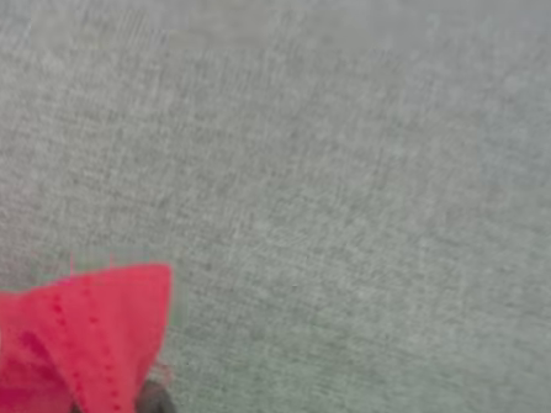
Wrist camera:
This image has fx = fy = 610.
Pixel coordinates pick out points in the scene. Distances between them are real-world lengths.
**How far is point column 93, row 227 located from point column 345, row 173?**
64 millimetres

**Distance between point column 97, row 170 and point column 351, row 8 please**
84 millimetres

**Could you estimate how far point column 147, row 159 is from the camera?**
151 millimetres

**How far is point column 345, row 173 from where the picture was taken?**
165 millimetres

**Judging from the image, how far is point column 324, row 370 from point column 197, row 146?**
62 millimetres

